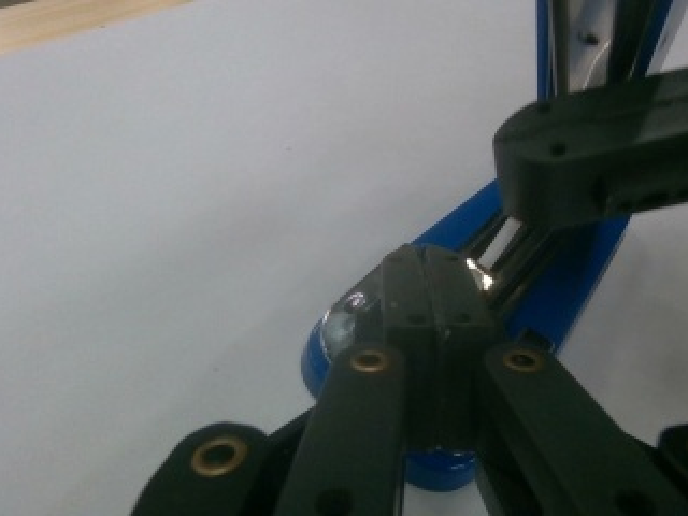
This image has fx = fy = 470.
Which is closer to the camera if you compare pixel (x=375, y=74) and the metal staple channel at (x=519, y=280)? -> the metal staple channel at (x=519, y=280)
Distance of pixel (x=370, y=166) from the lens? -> 19.5 cm
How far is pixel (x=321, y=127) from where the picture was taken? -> 21.0 cm
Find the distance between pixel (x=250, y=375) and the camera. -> 13.3 cm
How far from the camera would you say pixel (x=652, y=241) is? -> 17.6 cm
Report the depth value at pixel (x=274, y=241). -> 16.6 cm
